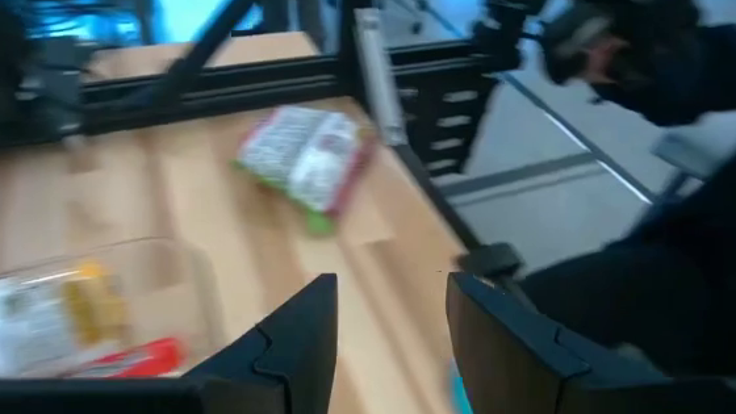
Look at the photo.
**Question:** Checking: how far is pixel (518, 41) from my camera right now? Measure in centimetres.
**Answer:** 59.4 cm

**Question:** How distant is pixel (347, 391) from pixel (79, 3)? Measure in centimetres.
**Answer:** 251.0 cm

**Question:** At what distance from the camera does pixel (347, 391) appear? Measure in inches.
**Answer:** 11.3 in

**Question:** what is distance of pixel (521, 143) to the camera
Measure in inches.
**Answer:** 75.7 in

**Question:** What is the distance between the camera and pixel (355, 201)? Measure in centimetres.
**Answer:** 41.4 cm

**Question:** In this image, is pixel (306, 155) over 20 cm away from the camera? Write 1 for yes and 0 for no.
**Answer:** 1

